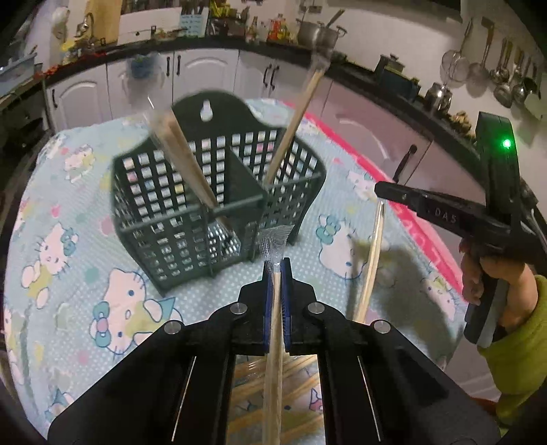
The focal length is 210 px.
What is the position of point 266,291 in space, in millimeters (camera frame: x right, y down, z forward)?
(-3, 33, 91)

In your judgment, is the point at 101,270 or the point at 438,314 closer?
the point at 101,270

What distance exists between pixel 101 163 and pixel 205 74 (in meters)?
1.083

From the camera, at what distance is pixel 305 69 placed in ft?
2.188

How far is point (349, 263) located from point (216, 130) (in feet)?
0.728

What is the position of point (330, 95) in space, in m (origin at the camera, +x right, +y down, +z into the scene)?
(0.196, -0.424, 0.621)

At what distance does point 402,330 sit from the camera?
0.202m

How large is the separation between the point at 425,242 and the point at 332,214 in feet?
0.664

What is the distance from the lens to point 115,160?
13.2 centimetres

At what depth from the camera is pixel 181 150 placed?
0.079m

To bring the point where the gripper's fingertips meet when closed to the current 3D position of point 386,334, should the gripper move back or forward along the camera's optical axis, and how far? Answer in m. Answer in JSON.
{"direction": "back", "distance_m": 0.071}

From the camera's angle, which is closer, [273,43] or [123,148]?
[123,148]

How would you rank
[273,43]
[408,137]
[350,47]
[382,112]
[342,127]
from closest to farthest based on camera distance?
[408,137] < [382,112] < [342,127] < [273,43] < [350,47]

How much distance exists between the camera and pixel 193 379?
0.043 meters

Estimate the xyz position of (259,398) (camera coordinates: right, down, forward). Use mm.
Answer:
(-12, 159, 135)

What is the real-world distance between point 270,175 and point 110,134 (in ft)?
1.394

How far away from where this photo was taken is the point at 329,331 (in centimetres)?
6.4

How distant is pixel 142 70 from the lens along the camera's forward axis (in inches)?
29.84

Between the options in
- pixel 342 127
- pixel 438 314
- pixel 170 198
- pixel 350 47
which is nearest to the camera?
pixel 170 198

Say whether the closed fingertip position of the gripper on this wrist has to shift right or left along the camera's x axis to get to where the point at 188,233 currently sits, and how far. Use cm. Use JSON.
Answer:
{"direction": "left", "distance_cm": 6.3}

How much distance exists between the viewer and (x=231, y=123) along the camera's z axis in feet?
0.589

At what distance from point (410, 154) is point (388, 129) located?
0.306 ft

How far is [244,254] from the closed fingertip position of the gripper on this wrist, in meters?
0.101

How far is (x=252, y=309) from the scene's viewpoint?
80 mm

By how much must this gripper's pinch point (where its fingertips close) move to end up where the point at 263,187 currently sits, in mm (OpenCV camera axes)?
(-8, -58, 32)

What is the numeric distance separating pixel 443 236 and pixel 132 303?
0.640 metres

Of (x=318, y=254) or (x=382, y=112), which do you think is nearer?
(x=318, y=254)
